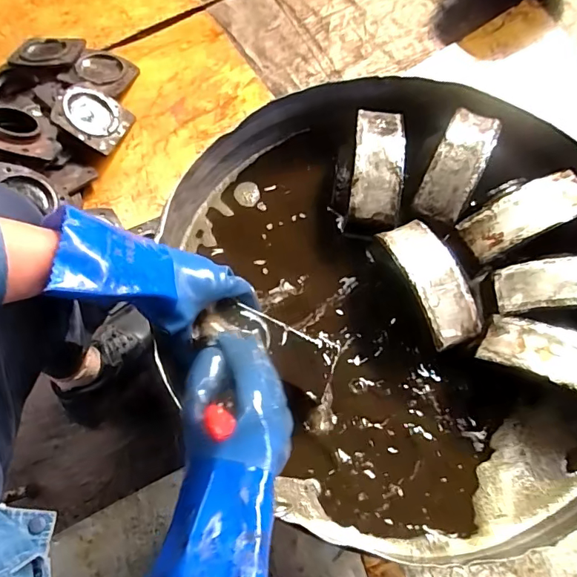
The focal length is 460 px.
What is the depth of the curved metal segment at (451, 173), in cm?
57.4
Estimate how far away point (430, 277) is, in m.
0.518
